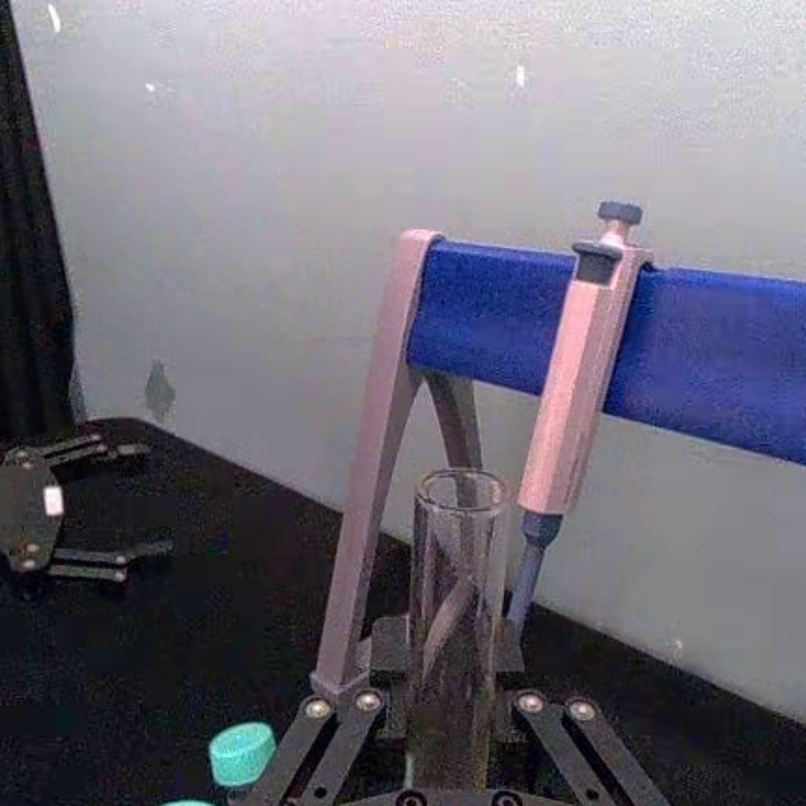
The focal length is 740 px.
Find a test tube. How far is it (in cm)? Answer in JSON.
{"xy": [448, 517], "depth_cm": 12.3}
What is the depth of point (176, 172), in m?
0.72
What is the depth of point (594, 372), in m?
0.31
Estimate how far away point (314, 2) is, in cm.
55.0
